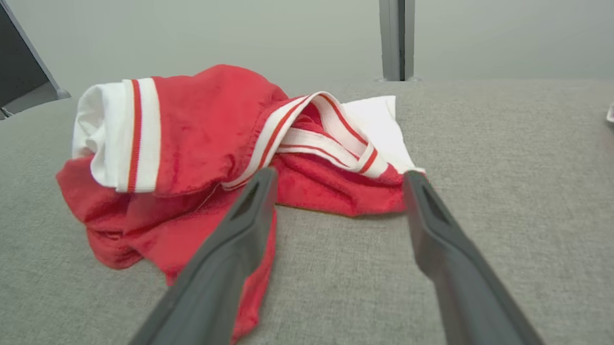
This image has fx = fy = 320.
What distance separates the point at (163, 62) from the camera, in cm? It's roughly 82.9 centimeters from the lens.
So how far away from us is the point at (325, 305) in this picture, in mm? About 163 millimeters.
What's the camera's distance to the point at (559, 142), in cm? I'd estimate 22.2 centimeters.
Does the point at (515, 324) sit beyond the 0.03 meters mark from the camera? yes
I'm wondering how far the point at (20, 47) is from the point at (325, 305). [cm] I'd say 226.1 centimeters.
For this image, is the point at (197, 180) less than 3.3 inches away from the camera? no
